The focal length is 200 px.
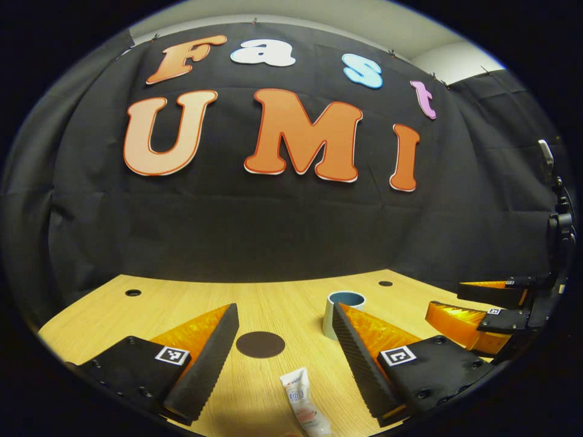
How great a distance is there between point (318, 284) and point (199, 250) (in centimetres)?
37.3

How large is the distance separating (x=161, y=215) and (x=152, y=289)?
0.797 ft

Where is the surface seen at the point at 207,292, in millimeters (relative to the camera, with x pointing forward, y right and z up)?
(455, -225, -226)

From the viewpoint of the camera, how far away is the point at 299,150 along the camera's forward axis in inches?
21.32

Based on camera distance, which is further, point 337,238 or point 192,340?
point 337,238

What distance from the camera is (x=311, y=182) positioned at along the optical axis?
0.562m

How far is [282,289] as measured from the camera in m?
0.520

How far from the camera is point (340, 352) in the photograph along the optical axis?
25.0 cm

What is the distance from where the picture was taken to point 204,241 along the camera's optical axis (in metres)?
0.501

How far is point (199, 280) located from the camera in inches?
20.03

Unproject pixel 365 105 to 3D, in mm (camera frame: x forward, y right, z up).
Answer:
(601, 295, 502)

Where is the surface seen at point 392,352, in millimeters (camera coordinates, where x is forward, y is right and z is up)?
(60, 49, -70)

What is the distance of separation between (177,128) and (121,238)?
41.7 centimetres

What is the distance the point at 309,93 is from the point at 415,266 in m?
0.832

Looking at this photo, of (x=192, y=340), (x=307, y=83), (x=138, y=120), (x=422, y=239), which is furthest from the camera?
(x=422, y=239)

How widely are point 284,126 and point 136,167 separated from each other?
18.15 inches

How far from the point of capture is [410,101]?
2.125 feet

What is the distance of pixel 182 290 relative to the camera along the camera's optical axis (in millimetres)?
440

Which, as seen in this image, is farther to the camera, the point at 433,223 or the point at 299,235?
the point at 433,223

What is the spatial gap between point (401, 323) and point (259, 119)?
2.313 feet

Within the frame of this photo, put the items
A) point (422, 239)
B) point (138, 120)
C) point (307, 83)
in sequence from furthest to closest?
point (422, 239), point (307, 83), point (138, 120)

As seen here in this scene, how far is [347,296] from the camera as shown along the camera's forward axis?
0.333m

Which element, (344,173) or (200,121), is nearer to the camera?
(200,121)
